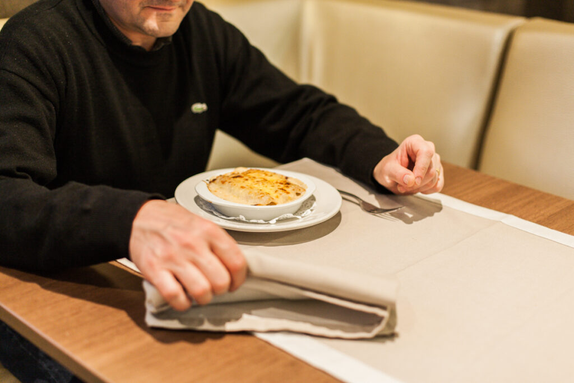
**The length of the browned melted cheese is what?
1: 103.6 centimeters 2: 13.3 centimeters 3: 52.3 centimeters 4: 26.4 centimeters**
2: 13.3 centimeters

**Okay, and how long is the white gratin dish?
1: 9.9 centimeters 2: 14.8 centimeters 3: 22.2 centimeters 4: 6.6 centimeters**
2: 14.8 centimeters

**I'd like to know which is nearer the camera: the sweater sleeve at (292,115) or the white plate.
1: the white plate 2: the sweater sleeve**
1: the white plate

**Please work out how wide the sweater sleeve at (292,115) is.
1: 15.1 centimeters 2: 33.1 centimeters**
1: 15.1 centimeters

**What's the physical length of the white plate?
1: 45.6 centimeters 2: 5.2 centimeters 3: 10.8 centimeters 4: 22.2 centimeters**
4: 22.2 centimeters

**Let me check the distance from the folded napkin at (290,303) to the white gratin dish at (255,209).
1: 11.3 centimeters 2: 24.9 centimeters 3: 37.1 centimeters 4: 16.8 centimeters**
4: 16.8 centimeters

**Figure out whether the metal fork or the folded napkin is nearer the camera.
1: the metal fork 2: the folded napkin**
2: the folded napkin

